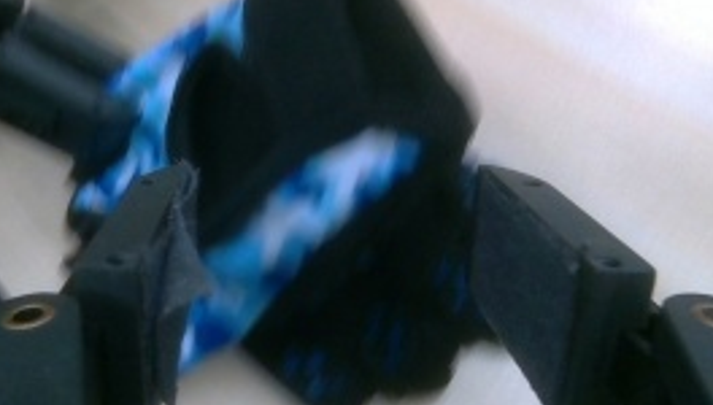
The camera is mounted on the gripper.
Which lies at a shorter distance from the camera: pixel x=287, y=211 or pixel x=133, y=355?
It's pixel x=133, y=355.
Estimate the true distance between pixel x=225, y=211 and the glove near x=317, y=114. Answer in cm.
Around 3.3 centimetres, point to point.
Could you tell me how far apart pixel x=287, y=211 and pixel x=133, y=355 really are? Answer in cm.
Approximately 7.8 centimetres.
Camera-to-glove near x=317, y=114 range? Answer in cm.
Around 14.1 centimetres.
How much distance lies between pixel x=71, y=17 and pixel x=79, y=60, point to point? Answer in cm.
I get 8.9 centimetres.
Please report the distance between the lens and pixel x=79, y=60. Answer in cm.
It's roughly 15.4 centimetres from the lens.
